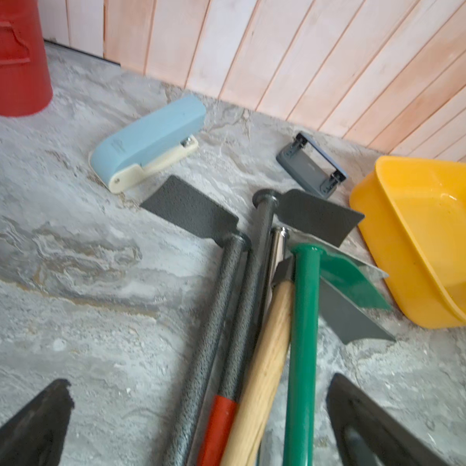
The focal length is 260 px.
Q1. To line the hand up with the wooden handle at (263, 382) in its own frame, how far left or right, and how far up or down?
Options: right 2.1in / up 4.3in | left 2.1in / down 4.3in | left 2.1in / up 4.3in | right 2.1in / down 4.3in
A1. right 2.1in / down 4.3in

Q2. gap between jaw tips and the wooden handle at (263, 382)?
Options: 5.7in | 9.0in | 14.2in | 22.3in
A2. 5.7in

